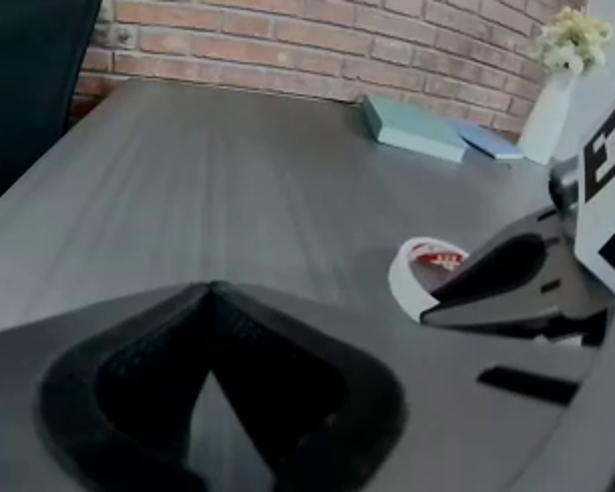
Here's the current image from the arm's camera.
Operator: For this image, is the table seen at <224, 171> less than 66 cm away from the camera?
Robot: Yes
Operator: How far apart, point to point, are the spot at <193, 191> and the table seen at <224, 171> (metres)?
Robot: Roughly 0.057 m
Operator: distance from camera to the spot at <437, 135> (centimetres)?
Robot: Roughly 54.9 cm
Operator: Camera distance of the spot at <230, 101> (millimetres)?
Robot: Roughly 519 mm
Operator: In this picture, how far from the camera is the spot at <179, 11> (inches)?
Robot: Roughly 17.6 in
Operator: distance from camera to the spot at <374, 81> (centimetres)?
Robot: Roughly 68.7 cm
